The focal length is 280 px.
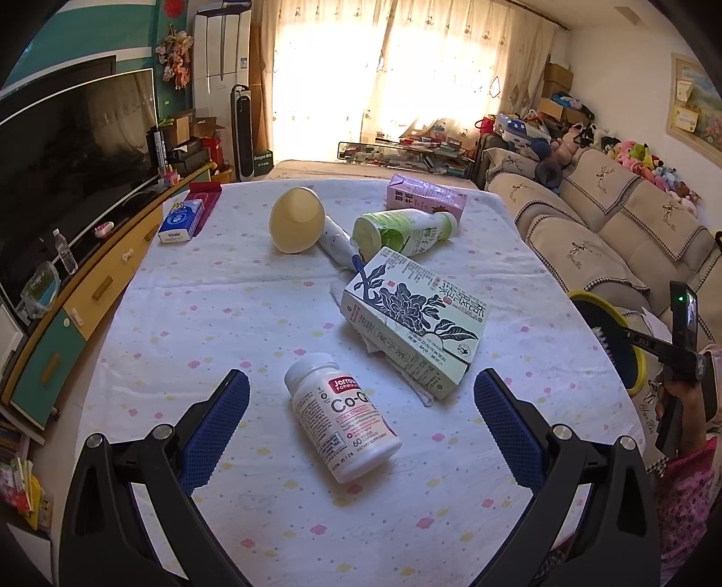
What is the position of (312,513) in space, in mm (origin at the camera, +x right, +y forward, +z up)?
(-30, 139, -140)

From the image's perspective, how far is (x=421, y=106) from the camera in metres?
2.224

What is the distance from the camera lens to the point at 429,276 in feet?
0.806

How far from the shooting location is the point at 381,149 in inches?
92.33

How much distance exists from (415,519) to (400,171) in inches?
97.02

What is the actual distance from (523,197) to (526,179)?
0.950 feet

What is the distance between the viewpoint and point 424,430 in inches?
7.43

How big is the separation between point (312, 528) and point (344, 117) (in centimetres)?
295.0

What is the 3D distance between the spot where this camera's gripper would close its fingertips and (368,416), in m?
0.041

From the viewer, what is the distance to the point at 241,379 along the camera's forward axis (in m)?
0.102

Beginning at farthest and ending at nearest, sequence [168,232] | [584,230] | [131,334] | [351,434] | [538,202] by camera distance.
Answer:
[538,202]
[584,230]
[168,232]
[131,334]
[351,434]

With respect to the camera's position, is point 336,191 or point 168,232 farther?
point 336,191

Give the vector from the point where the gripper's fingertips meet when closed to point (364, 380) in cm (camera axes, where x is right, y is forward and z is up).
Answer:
(0.6, 8.7, -3.2)

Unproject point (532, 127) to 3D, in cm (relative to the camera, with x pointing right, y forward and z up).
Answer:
(151.7, 171.9, 148.4)

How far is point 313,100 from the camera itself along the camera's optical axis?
7.248ft

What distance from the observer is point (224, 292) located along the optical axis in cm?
27.4

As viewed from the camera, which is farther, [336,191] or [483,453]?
[336,191]

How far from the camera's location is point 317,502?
0.145 meters

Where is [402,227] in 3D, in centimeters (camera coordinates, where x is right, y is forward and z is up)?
(4.9, 29.7, 7.8)

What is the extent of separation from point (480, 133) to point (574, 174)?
1059 millimetres

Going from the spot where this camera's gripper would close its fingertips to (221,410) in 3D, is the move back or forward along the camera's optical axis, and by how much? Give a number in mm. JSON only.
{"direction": "back", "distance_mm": 47}

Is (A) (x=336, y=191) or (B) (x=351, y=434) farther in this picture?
(A) (x=336, y=191)

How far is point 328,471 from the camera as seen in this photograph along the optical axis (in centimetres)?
16.2

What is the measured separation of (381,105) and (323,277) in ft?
8.909

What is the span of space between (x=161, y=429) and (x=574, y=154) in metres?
2.667

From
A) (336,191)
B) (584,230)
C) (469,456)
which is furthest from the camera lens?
(584,230)

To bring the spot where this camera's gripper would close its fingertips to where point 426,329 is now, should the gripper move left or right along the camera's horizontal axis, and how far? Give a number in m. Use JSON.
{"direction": "right", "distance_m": 0.053}
